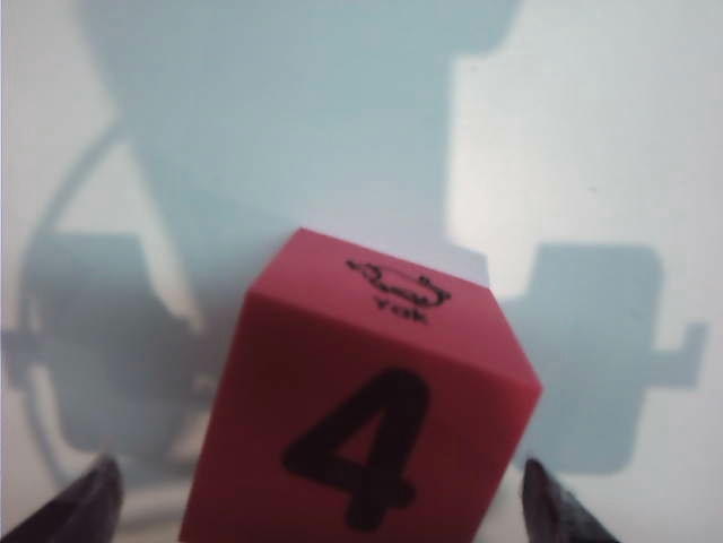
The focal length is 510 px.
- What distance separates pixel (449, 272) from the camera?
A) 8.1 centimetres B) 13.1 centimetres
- B
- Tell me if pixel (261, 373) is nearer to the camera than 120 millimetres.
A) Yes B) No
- A
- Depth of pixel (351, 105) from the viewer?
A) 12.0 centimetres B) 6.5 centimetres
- A
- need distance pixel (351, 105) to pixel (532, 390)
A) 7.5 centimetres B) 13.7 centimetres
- A
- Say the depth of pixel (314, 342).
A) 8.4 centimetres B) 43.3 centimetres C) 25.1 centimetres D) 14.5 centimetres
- A
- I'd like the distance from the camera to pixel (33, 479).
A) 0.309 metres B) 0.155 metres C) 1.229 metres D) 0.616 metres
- B
